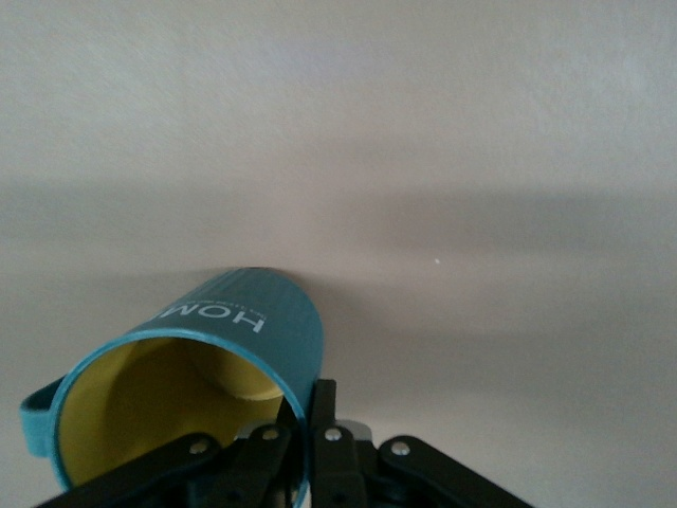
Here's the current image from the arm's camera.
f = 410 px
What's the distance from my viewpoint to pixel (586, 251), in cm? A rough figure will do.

21

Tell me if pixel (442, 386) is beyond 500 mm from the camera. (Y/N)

N

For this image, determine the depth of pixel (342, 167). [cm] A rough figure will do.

20

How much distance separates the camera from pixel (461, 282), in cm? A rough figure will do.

22

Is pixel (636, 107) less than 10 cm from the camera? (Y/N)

N

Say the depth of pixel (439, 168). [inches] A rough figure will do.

8

